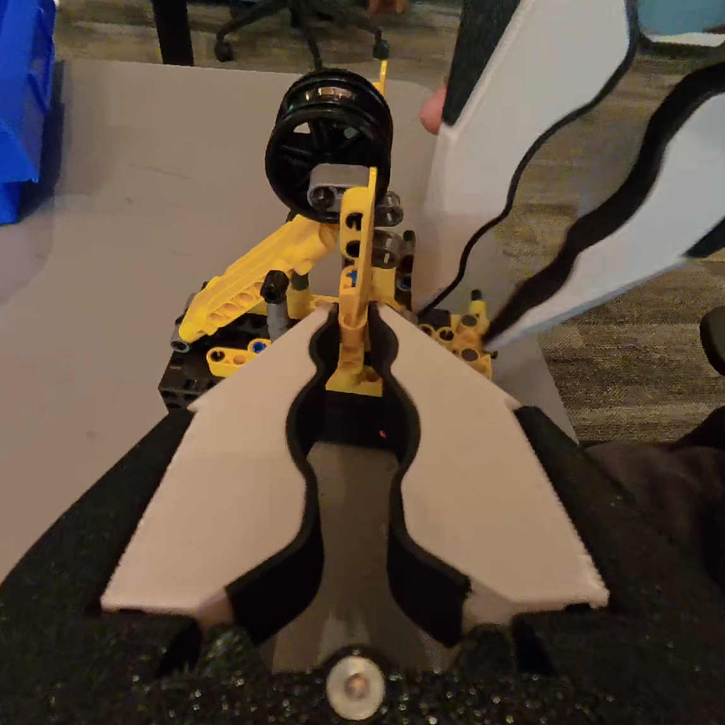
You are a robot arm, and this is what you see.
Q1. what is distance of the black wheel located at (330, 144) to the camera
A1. 129mm.

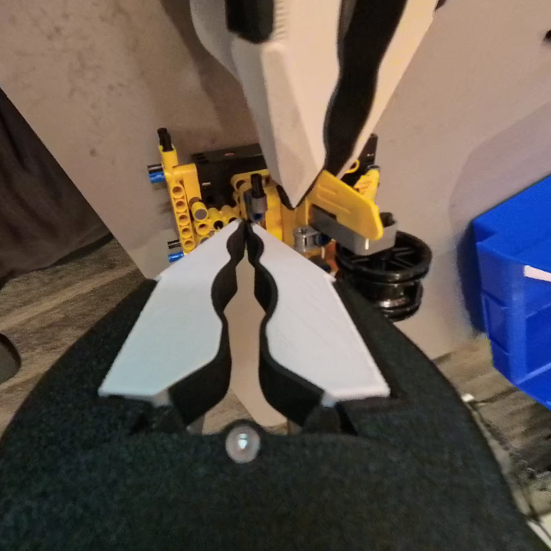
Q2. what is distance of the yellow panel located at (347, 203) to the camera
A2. 104mm.

